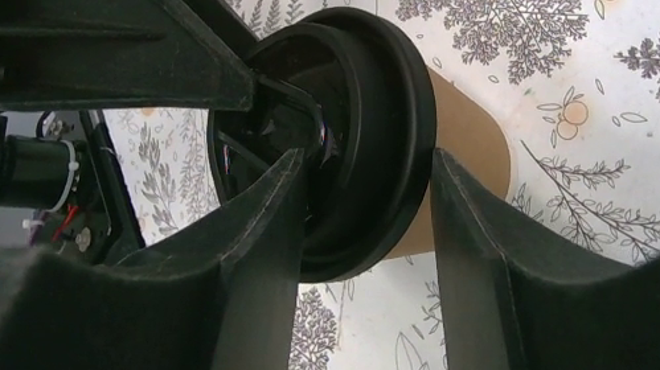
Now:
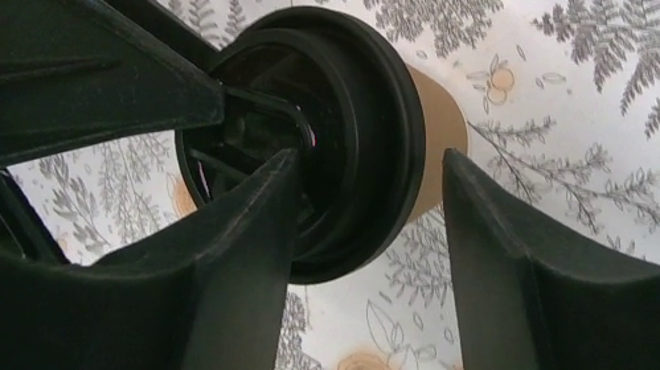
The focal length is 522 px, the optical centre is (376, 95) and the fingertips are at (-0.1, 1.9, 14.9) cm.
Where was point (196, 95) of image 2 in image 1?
[228, 79]
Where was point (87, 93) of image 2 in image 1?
[132, 60]
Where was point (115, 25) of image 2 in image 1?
[163, 0]
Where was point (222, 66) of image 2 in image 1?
[259, 55]
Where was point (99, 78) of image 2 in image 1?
[145, 48]
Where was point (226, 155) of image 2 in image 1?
[253, 143]
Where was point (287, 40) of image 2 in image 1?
[317, 34]
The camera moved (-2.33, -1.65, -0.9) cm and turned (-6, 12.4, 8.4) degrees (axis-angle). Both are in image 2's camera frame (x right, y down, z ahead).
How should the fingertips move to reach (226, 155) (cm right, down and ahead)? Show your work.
In image 1: (253, 143)
Lens distortion: small
Corrected for the turn = (253, 143) rotated by (6, -12.4, -8.4) degrees = (132, 117)
Disparity in x = 132 - 226 = -94 px
Pixels from centre = 132 - 376 = -244 px
Depth = (focal length * move right - pixels from centre * move ahead) / disparity = (522 * (-2.33) - (-244) * (-0.9)) / (-94) = (-1216.26 - 219.6) / (-94) = -1435.86 / (-94) = 15.3 cm
Right of the camera = (x - centre x) * depth / focal length = (226 - 376) * 15.3 / 522 = -4.4 cm
Down from the camera = (y - centre y) * depth / focal length = (155 - 95) * 15.3 / 522 = 1.8 cm
Offset = (right, down, depth) - fingertips = (-4.4, 1.8, 15.3) - (-0.1, 1.9, 14.9) = (-4.3, -0.1, 0.4) cm
Between the fingers? maybe
